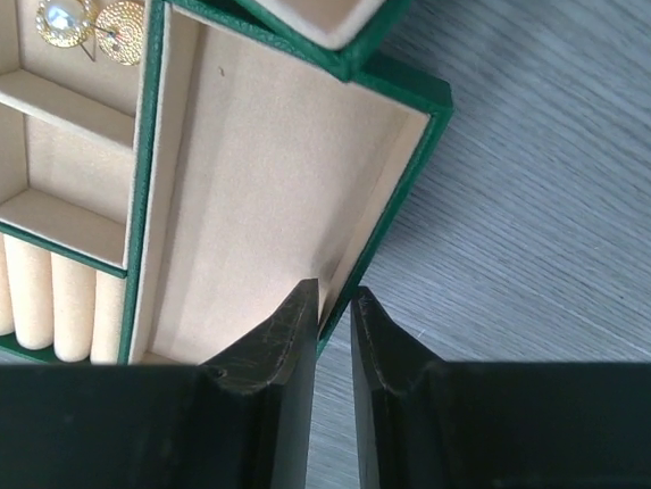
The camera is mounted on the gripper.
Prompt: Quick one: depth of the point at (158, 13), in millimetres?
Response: 100 mm

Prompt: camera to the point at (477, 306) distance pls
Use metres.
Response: 0.168 m

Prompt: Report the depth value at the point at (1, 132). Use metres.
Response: 0.135 m

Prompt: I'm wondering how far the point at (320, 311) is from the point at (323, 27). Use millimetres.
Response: 108 mm

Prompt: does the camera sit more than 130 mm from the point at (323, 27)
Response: no

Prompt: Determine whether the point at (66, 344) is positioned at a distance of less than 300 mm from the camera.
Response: yes

